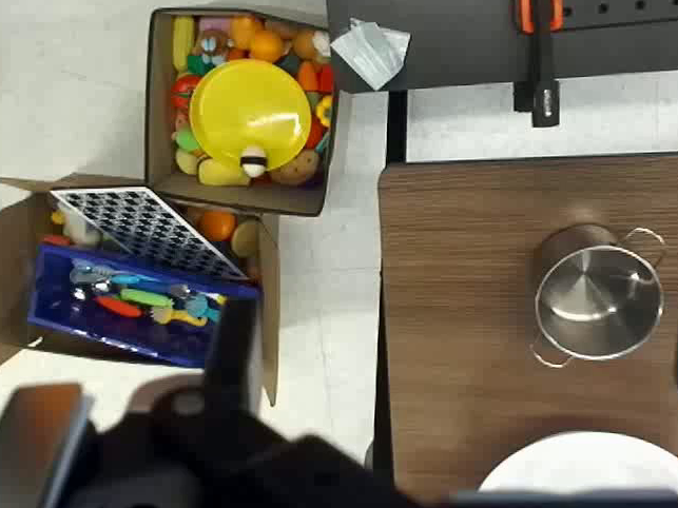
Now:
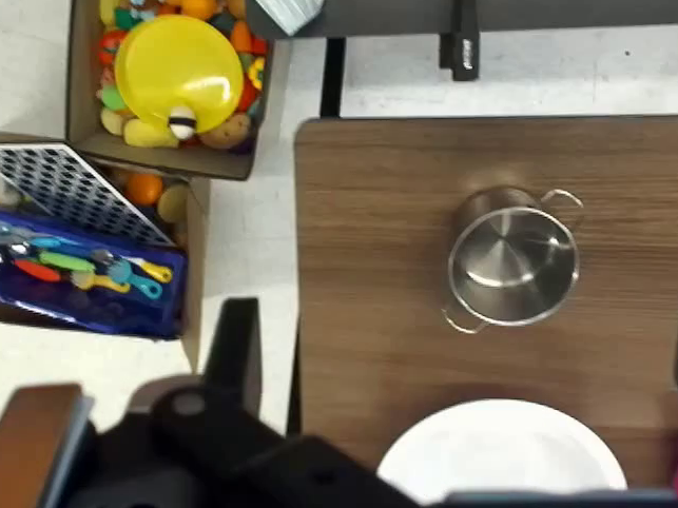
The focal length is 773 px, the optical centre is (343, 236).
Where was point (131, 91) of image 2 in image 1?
[204, 132]
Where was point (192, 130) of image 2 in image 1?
[263, 167]
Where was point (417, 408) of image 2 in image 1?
[507, 441]
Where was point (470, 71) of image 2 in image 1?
[551, 117]
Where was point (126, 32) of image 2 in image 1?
[199, 77]
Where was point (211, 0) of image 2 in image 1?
[278, 43]
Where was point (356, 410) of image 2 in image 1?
[447, 443]
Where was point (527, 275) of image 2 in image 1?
[611, 309]
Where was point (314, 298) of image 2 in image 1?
[400, 335]
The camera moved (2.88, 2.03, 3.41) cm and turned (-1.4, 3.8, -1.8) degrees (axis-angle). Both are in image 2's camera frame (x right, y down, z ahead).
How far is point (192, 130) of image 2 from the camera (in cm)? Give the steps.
Same point in image 1: (263, 167)
Lens distortion: small
Corrected for the turn = (263, 167) rotated by (1.4, -3.8, 1.8) degrees = (213, 144)
Shift in x = 213 - 192 = 21 px
Pixels from centre = 213 - 343 = -130 px
Depth = (focal length × move right - pixels from centre × move ahead) / shift = (773 × 2.88 - (-130) × 3.41) / 21 = (2226.24 - (-443.3)) / 21 = 2669.54 / 21 = 127.1 cm
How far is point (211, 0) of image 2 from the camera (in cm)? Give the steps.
Same point in image 1: (278, 43)
Lens distortion: small
Corrected for the turn = (278, 43) rotated by (1.4, -3.8, 1.8) degrees = (232, 18)
Shift in x = 232 - 211 = 21 px
Pixels from centre = 232 - 343 = -111 px
Depth = (focal length × move right - pixels from centre × move ahead) / shift = (773 × 2.88 - (-111) × 3.41) / 21 = (2226.24 - (-378.51)) / 21 = 2604.75 / 21 = 124.0 cm
